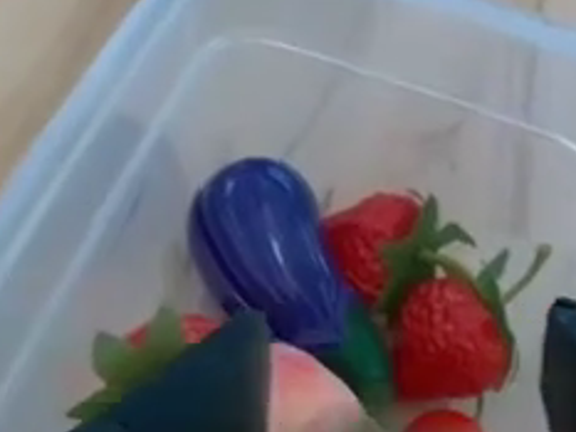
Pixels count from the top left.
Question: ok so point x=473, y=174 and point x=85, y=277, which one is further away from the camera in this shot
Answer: Point x=473, y=174

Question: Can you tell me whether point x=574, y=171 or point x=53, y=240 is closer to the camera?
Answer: Point x=53, y=240

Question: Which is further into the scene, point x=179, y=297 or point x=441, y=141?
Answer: Point x=441, y=141

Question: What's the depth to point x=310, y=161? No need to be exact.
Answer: 260 mm

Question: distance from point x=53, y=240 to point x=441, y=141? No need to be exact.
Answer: 170 mm

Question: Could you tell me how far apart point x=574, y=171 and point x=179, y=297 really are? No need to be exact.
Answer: 146 mm

